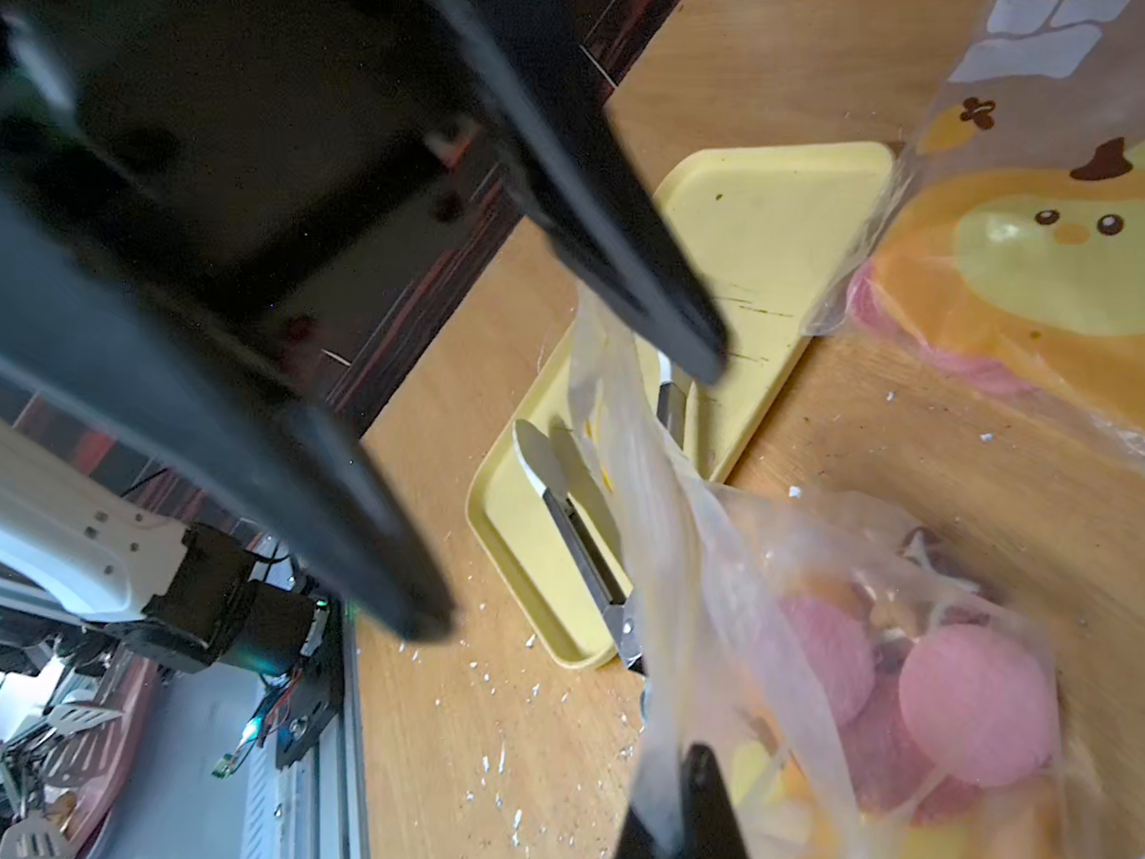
- what is distance of the cookie at <973, 711> to the camera
Answer in centimeters. Reply in plain English.
- The depth is 17.6 cm.
- Does the cookie at <973, 711> measure wider than 9 cm across? Write 1 for yes and 0 for no.
- 0
